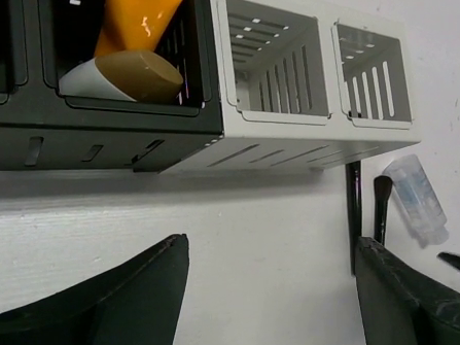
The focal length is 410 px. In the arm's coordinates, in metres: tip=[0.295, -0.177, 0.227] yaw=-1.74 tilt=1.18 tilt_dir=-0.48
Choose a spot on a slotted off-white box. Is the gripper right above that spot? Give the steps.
Slotted off-white box: pixel (316, 81)
Where the gripper would land: (117, 262)
Error right in the picture ≈ 0.096 m
Error up in the picture ≈ 0.130 m
Picture right, in the arm's axes = (cos(yaw), sin(yaw)) = (cos(-1.74), sin(-1.74)) = (-0.168, -0.986)
Picture up, in the arm's axes = (-sin(yaw), cos(yaw)) = (0.986, -0.168)
Move = error right × picture right + error up × picture up = 0.096 × (-0.168, -0.986) + 0.130 × (0.986, -0.168) = (0.112, -0.116) m
New position = tip + move = (0.295, -0.177) + (0.112, -0.116) = (0.407, -0.293) m
Distance to move = √(0.112² + (-0.116)²) = 0.161 m
Lined up (within 0.02 m)? 0.161 ≥ 0.02, so no
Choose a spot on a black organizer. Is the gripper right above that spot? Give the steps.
Black organizer: pixel (32, 36)
Where the gripper would land: (117, 262)
Error right in the picture ≈ -0.080 m
Error up in the picture ≈ 0.097 m
Picture right, in the arm's axes = (cos(yaw), sin(yaw)) = (cos(-1.74), sin(-1.74)) = (-0.168, -0.986)
Picture up, in the arm's axes = (-sin(yaw), cos(yaw)) = (0.986, -0.168)
Move = error right × picture right + error up × picture up = -0.080 × (-0.168, -0.986) + 0.097 × (0.986, -0.168) = (0.109, 0.063) m
New position = tip + move = (0.295, -0.177) + (0.109, 0.063) = (0.404, -0.114) m
Distance to move = √(0.109² + 0.063²) = 0.126 m
Lined up (within 0.02 m)? 0.126 ≥ 0.02, so no
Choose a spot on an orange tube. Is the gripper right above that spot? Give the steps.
Orange tube: pixel (142, 2)
Where the gripper would land: (117, 262)
Error right in the picture ≈ -0.030 m, ignoring height (the point only appears right of the landing spot because of the viewpoint)
Error up in the picture ≈ 0.142 m
Picture right, in the arm's axes = (cos(yaw), sin(yaw)) = (cos(-1.74), sin(-1.74)) = (-0.168, -0.986)
Picture up, in the arm's axes = (-sin(yaw), cos(yaw)) = (0.986, -0.168)
Move = error right × picture right + error up × picture up = -0.030 × (-0.168, -0.986) + 0.142 × (0.986, -0.168) = (0.145, 0.006) m
New position = tip + move = (0.295, -0.177) + (0.145, 0.006) = (0.440, -0.171) m
Distance to move = √(0.145² + 0.006²) = 0.145 m
Lined up (within 0.02 m)? 0.145 ≥ 0.02, so no
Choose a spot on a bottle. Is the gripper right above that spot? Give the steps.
Bottle: pixel (421, 206)
Where the gripper would land: (117, 262)
Error right in the picture ≈ 0.337 m
Error up in the picture ≈ 0.076 m
Picture right, in the arm's axes = (cos(yaw), sin(yaw)) = (cos(-1.74), sin(-1.74)) = (-0.168, -0.986)
Picture up, in the arm's axes = (-sin(yaw), cos(yaw)) = (0.986, -0.168)
Move = error right × picture right + error up × picture up = 0.337 × (-0.168, -0.986) + 0.076 × (0.986, -0.168) = (0.018, -0.345) m
New position = tip + move = (0.295, -0.177) + (0.018, -0.345) = (0.313, -0.522) m
Distance to move = √(0.018² + (-0.345)²) = 0.345 m
Lined up (within 0.02 m)? 0.345 ≥ 0.02, so no
